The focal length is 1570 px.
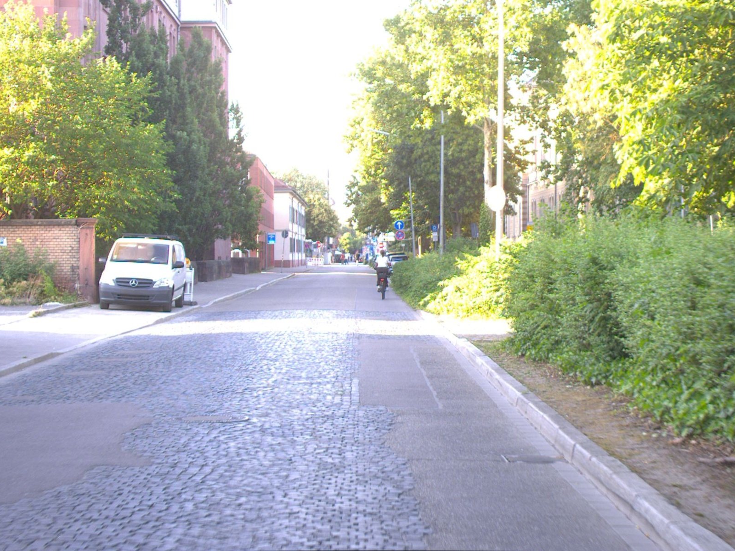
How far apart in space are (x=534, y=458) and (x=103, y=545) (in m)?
5.13

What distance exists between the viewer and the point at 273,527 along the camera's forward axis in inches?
371

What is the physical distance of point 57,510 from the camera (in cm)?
1011

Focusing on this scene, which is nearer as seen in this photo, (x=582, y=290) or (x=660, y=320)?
(x=660, y=320)

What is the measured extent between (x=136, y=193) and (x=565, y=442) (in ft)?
102

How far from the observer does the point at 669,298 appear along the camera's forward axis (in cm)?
1456

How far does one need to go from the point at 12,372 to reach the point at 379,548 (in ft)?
44.7

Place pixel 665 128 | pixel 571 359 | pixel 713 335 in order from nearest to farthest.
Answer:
1. pixel 713 335
2. pixel 571 359
3. pixel 665 128

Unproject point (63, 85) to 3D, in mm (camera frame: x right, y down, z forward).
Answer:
(-8135, -5067, 42116)

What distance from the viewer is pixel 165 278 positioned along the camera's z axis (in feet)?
133

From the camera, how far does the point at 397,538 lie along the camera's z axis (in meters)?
9.16

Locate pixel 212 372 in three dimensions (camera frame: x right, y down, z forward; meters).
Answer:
(-2.14, 1.33, 21.81)

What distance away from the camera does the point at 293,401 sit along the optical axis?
17476 mm

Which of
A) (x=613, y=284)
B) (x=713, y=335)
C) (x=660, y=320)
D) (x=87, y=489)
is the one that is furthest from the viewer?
(x=613, y=284)

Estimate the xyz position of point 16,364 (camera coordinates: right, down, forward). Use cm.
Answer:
(-505, 128, 2267)

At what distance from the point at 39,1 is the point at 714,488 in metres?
47.5

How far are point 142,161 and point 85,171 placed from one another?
170 cm

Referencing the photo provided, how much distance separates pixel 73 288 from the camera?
43184 millimetres

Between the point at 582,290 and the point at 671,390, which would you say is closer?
the point at 671,390

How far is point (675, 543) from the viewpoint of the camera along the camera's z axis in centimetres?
858

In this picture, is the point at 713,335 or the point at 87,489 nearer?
the point at 87,489

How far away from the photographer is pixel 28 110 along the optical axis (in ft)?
141

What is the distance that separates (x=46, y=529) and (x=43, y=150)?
113ft
